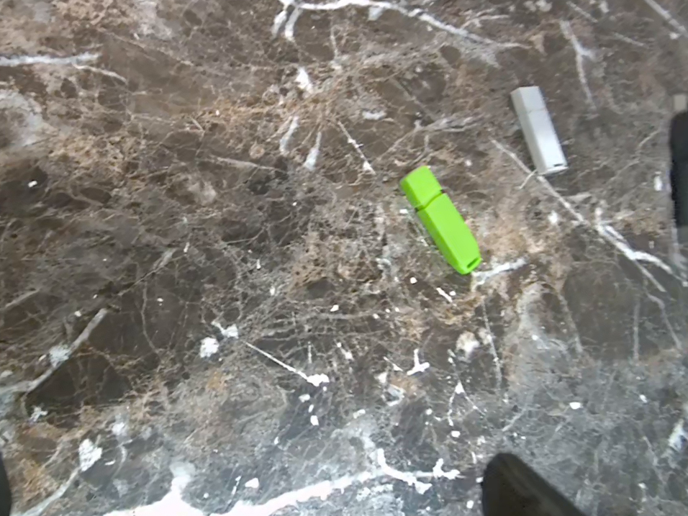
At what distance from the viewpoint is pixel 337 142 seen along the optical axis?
0.273 meters

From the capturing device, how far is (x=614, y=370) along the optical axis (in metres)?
0.343

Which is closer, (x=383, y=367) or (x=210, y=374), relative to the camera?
(x=210, y=374)

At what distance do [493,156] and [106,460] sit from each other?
0.273 m

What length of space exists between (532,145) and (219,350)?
0.801 feet

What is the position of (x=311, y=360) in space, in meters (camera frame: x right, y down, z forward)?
(-0.018, 0.046, 0.242)

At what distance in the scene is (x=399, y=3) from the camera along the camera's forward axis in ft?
1.041

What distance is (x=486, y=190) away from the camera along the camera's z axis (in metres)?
0.322

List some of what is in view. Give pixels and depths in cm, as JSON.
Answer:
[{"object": "white stick", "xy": [537, 140], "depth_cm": 34.2}]

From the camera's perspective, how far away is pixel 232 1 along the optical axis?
25.6 cm

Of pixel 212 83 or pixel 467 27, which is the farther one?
pixel 467 27

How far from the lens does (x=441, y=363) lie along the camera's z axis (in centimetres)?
28.1

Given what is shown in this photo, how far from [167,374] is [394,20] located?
245mm

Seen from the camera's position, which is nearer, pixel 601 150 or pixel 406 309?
pixel 406 309

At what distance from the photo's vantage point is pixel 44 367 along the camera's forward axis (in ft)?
0.595

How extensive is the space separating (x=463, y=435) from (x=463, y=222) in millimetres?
106

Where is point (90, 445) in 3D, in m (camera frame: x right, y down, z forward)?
(-0.103, 0.071, 0.186)

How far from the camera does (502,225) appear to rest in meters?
0.323
